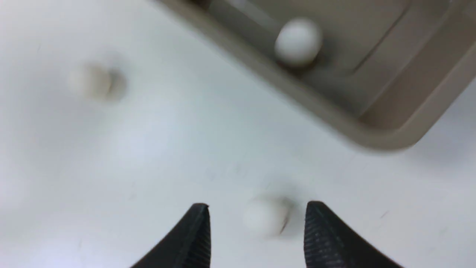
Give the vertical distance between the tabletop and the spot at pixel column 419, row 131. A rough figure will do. 9cm.
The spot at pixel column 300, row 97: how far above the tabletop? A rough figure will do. 9cm.
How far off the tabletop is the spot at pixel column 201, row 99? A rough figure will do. 0cm.
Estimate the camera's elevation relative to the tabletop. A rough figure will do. 32cm.
